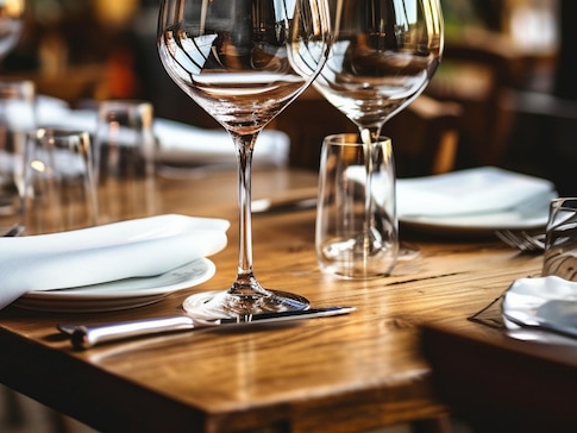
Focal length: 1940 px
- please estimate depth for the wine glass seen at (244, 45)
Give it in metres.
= 1.082
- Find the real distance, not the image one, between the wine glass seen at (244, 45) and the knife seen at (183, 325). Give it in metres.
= 0.159
